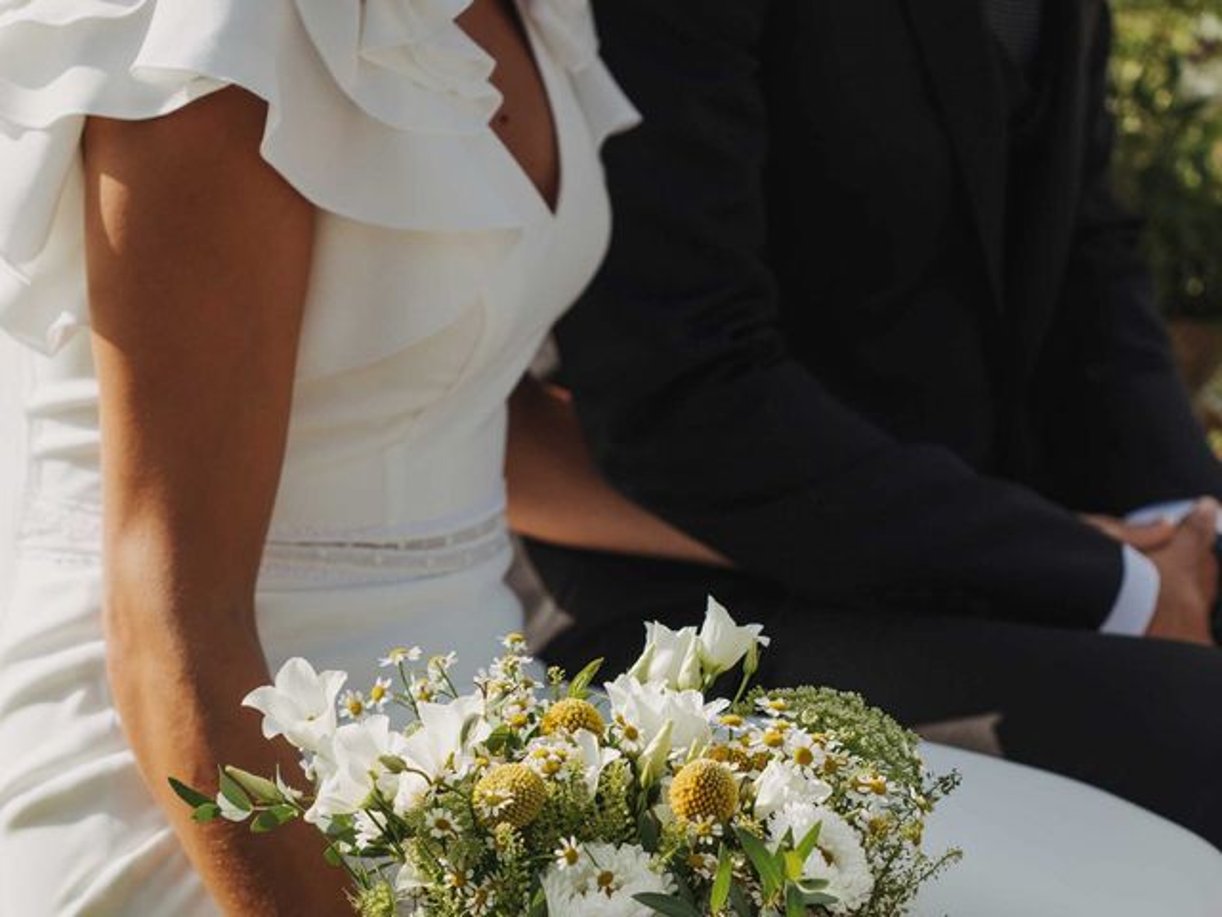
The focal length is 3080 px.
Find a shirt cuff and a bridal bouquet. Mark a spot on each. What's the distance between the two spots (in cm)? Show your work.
Shirt cuff: pixel (1135, 597), depth ≈ 202.5 cm
Bridal bouquet: pixel (596, 789), depth ≈ 125.5 cm
Gap across the image ≈ 35.3 cm
Depth gap = 202.5 - 125.5 = 77.0 cm
Straight-line distance = sqrt(gap across the image^2 + depth gap^2) = sqrt(35.3^2 + 77.0^2) = 84.7 cm
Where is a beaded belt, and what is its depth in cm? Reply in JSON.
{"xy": [289, 553], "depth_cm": 161.5}
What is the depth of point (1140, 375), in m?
2.259
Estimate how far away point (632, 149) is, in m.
1.976
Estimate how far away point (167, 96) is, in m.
1.443
